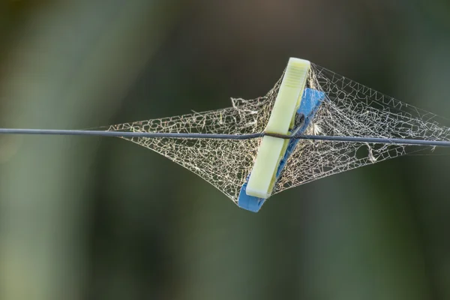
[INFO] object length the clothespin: 3.1 in
